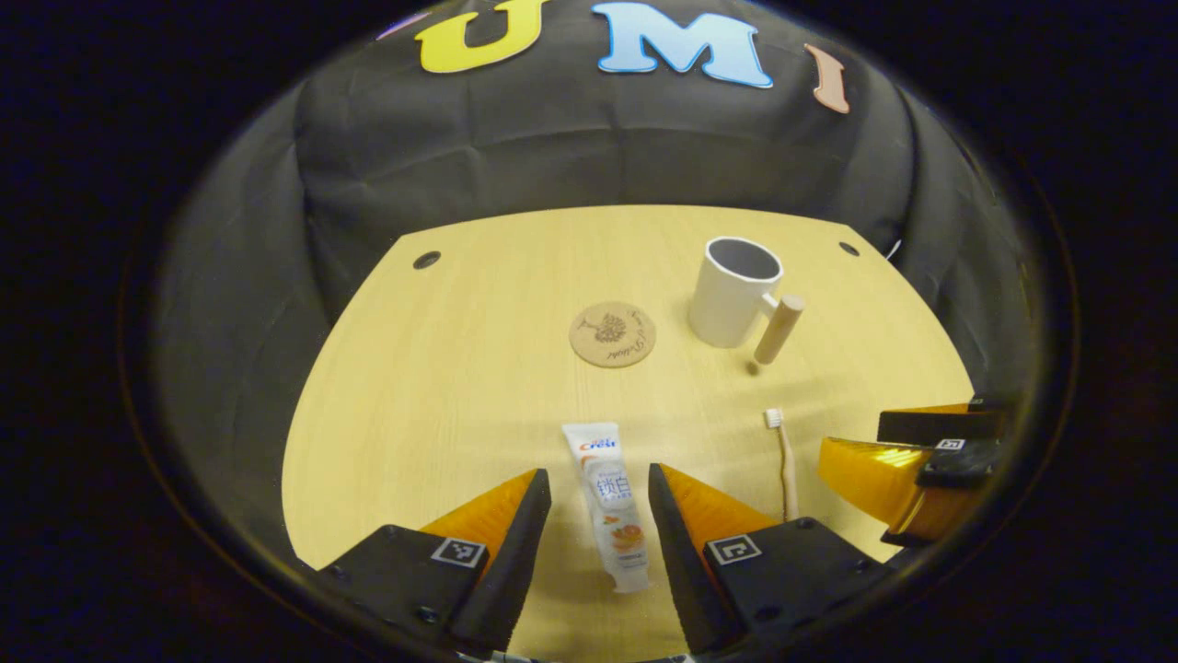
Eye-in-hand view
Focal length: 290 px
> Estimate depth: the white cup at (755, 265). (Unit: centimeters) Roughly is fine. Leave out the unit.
28
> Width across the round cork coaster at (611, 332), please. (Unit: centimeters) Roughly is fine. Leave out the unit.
10
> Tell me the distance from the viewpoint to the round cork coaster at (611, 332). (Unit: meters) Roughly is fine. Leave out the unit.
0.32
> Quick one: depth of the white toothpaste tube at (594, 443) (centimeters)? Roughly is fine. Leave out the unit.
22
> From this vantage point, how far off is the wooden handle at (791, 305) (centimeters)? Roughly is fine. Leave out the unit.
19
